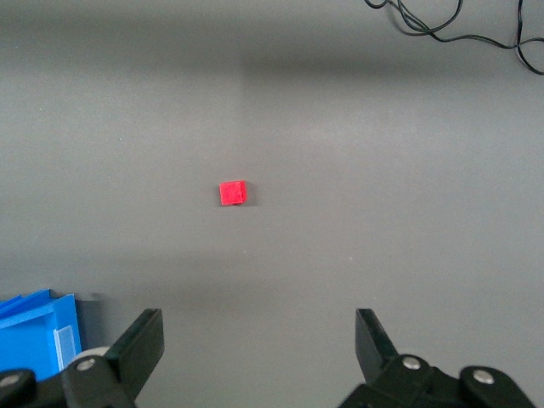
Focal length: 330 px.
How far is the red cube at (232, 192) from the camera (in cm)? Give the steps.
Real span ≈ 4.3 cm
Endpoints: (220, 194), (246, 191)
Span in the image = √((246 - 220)² + (194 - 191)²) = 26 px
Depth = focal length × real span / span in the image = 330 × 4.3 / 26 = 54.6 cm
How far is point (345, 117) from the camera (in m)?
0.56
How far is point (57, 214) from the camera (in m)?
0.59
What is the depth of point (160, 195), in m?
0.58
